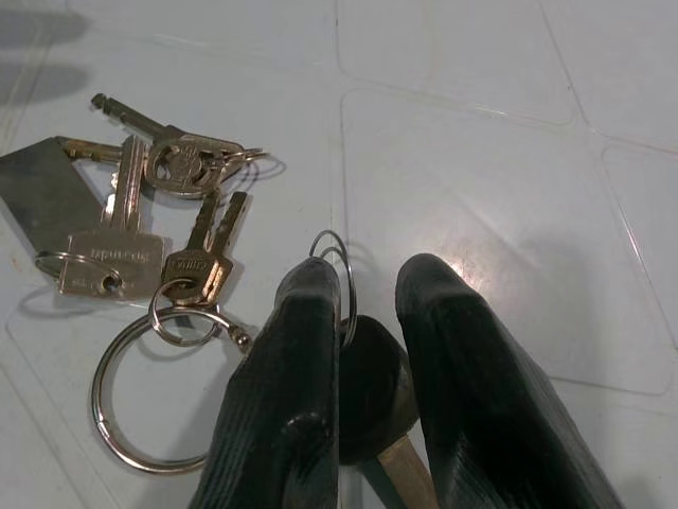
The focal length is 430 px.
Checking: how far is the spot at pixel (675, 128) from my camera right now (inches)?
7.5 in.

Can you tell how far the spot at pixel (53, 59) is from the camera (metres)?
0.149 m.

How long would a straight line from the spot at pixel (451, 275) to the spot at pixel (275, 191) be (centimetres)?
7.1 cm.

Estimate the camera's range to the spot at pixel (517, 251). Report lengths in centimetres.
14.9 cm.

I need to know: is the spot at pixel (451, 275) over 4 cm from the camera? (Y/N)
Y.

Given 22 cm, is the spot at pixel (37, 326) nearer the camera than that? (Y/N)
Y.

